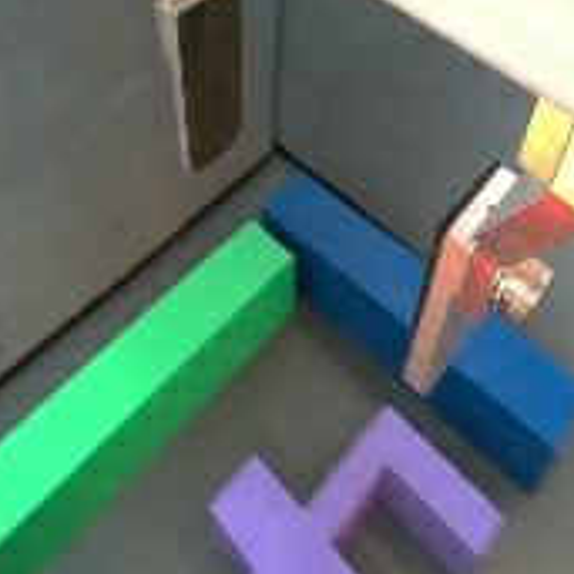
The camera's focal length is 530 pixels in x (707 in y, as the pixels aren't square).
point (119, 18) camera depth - 36 centimeters
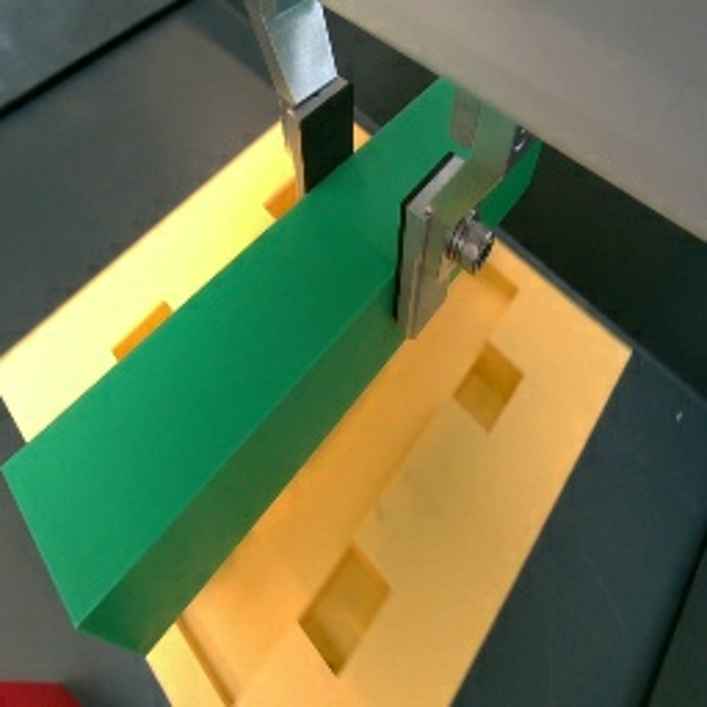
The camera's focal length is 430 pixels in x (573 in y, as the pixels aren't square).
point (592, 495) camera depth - 25 centimeters
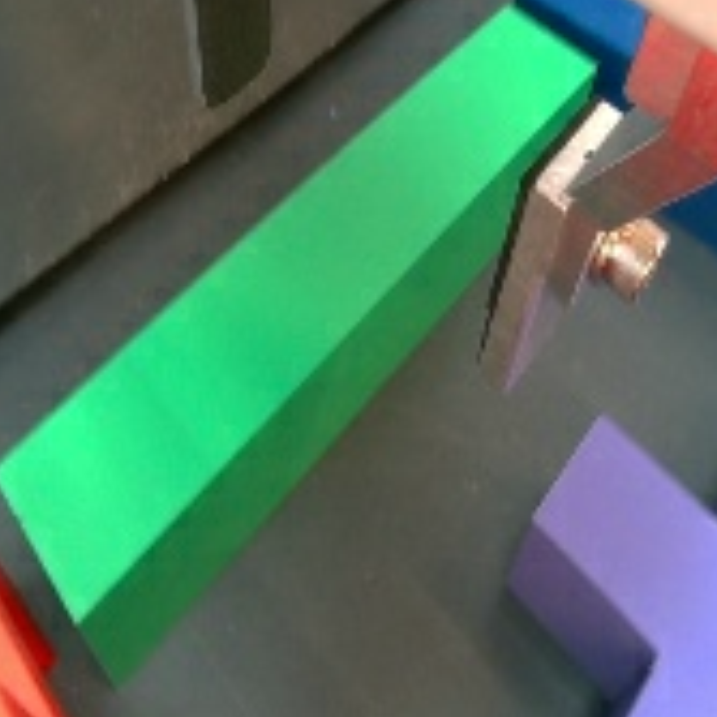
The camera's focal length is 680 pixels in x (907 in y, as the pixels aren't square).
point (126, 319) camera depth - 21 centimeters
